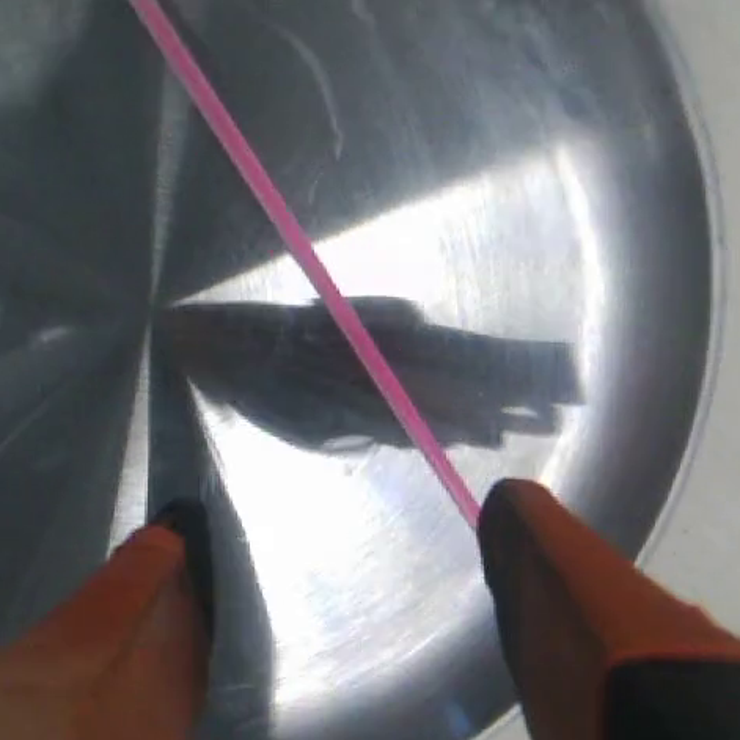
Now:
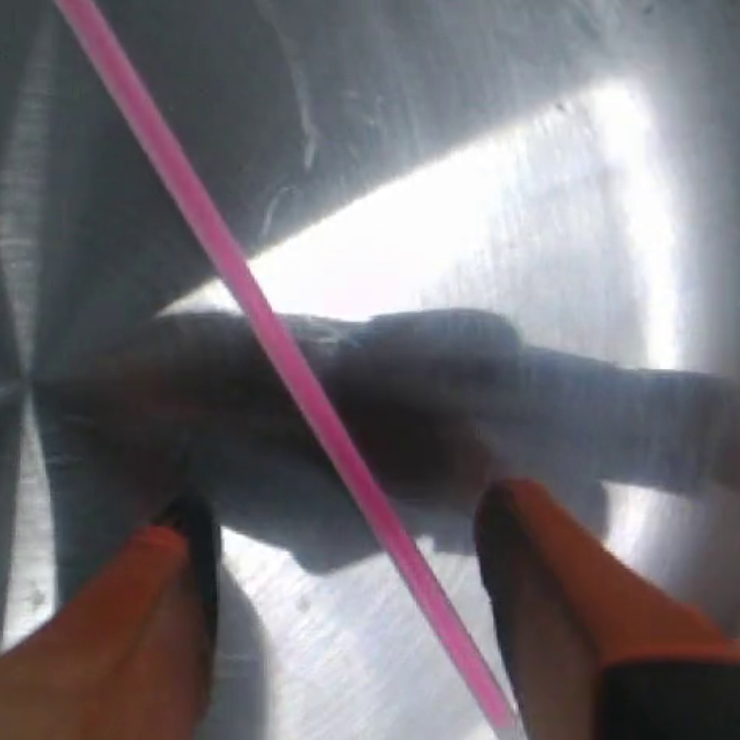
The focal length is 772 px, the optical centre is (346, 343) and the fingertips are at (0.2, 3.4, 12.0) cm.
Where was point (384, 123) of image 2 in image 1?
[389, 129]
